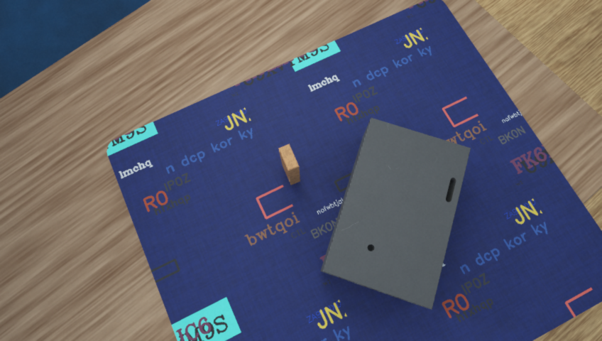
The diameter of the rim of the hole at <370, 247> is 6 mm.
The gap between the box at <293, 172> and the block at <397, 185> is 50 mm.
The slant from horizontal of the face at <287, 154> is 1°.
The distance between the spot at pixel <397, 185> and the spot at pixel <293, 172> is 98 mm.
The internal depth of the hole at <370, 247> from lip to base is 9 mm.
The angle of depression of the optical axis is 75°.
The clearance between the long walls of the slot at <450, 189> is 5 mm.
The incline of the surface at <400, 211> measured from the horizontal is 0°.
